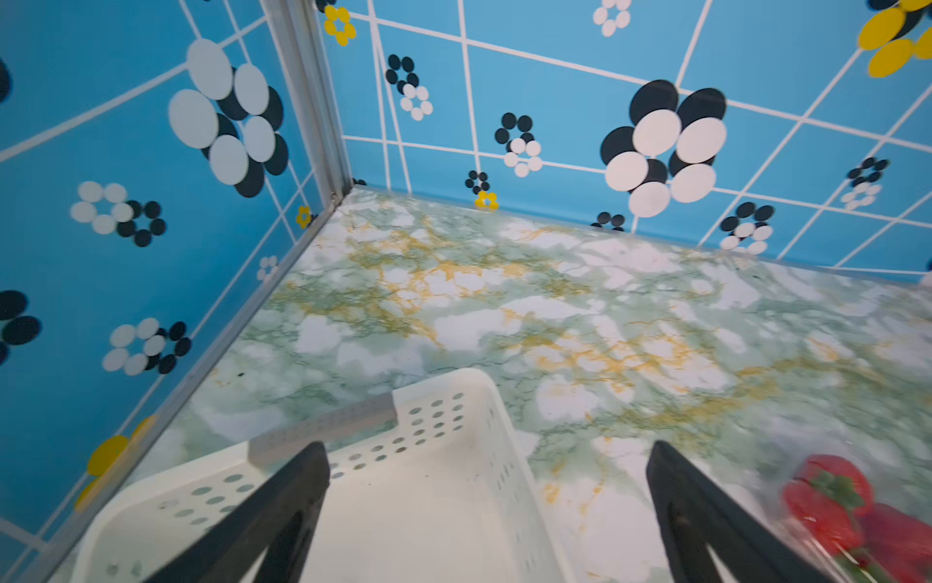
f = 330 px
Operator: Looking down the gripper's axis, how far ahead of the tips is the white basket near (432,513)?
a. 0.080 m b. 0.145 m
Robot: a. 0.080 m
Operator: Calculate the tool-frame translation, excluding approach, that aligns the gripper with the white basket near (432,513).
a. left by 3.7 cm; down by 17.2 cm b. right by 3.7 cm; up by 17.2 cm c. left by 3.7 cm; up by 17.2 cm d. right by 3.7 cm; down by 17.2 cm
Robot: a. left by 3.7 cm; down by 17.2 cm
